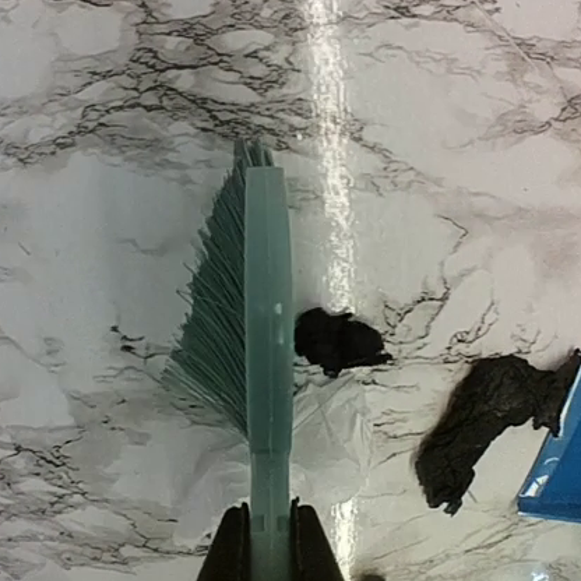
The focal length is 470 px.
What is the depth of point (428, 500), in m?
0.218
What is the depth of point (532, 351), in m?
0.202
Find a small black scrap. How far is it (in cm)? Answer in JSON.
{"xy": [337, 342], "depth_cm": 19.5}
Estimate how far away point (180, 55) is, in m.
0.175
